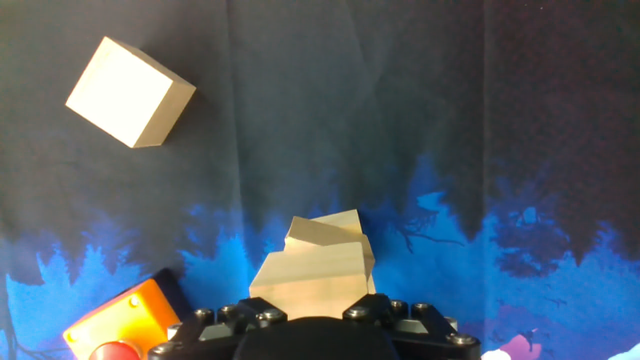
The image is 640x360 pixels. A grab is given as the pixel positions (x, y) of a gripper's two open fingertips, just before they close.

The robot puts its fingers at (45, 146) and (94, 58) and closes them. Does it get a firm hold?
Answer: No

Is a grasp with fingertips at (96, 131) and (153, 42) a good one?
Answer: Yes

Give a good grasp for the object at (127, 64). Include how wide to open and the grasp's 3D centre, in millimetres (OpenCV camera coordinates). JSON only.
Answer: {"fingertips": [[100, 134], [170, 53]], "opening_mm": 89, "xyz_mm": [-153, -66, 368]}

